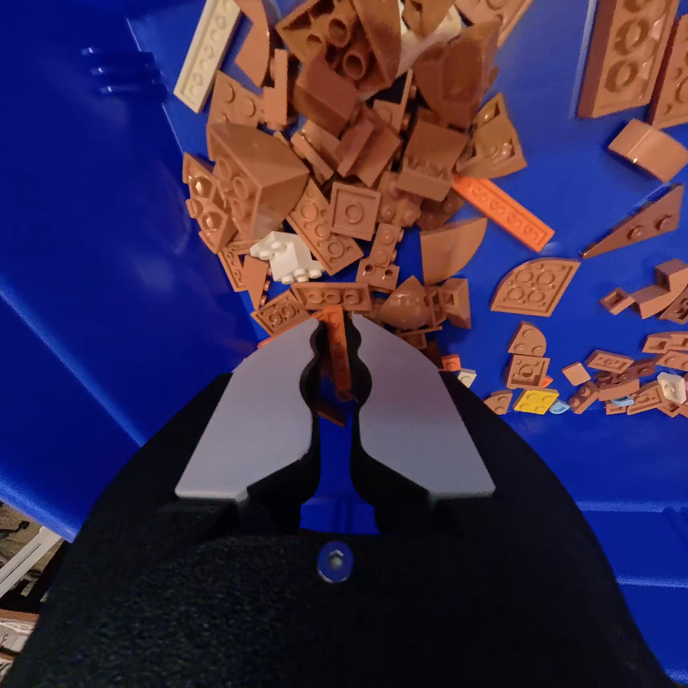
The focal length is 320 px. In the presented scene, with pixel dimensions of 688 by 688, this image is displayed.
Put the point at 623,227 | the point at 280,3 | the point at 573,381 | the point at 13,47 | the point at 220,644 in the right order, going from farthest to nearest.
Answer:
the point at 573,381
the point at 623,227
the point at 280,3
the point at 13,47
the point at 220,644

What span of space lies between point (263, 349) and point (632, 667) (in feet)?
0.326

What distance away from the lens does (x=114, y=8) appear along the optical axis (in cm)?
8.7

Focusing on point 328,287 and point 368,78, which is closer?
point 368,78

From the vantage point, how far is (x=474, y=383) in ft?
0.548

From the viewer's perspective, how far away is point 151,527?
57 millimetres

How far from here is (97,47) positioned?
0.083 meters

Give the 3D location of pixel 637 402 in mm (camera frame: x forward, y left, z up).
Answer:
(160, -144, -29)

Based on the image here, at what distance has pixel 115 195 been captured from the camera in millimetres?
88

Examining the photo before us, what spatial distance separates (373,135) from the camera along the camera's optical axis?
0.307 ft

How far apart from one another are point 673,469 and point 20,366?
0.766 feet

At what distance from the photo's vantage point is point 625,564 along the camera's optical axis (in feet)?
0.404

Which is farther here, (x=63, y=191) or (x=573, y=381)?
(x=573, y=381)

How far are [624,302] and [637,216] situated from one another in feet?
0.105

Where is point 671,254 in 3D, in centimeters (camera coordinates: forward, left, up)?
(11.9, -11.9, 3.3)

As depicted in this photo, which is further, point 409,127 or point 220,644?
point 409,127

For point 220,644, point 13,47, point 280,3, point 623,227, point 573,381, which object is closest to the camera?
point 220,644

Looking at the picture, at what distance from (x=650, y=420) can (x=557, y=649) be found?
172 mm

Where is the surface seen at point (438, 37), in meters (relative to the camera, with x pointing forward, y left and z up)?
(0.085, -0.025, 0.081)

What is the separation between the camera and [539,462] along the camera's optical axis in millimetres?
70

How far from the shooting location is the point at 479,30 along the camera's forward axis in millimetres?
81

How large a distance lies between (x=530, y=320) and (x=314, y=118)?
11.7cm
